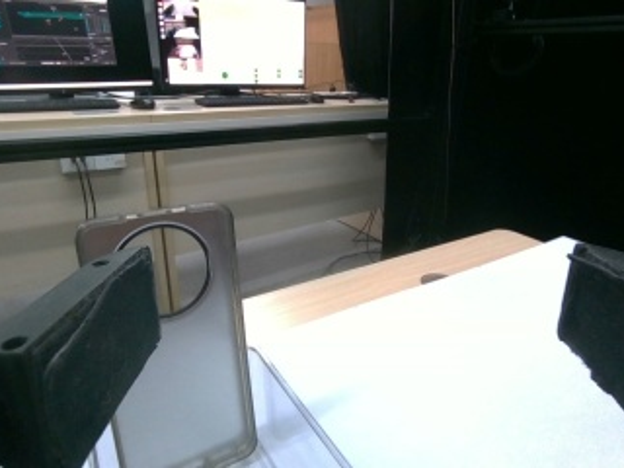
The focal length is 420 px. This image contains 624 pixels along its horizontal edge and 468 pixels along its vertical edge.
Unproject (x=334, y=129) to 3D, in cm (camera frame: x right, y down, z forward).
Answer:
(6.8, -31.3, 127.1)

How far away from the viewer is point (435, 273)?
0.560 meters

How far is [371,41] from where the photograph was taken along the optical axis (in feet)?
6.872

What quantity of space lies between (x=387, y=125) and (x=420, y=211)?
38.9 centimetres

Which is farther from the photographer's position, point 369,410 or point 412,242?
point 412,242

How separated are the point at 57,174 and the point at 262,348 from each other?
43.98 inches

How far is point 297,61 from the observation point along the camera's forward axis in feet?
6.234

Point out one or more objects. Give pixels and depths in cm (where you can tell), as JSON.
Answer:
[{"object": "desk", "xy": [174, 116]}, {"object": "case", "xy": [180, 342], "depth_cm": 23.5}]

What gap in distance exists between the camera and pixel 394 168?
1.480 m

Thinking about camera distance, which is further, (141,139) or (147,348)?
(141,139)

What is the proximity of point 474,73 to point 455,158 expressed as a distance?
11.51 inches

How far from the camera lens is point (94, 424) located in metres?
0.071

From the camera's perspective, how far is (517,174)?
1417mm

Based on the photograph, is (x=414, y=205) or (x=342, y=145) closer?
(x=414, y=205)

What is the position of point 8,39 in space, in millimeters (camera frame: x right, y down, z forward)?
(-941, -603, 1313)

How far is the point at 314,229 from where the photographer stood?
2.414m

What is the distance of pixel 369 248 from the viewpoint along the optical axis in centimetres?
222.1

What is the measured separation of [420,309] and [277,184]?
1.320 meters
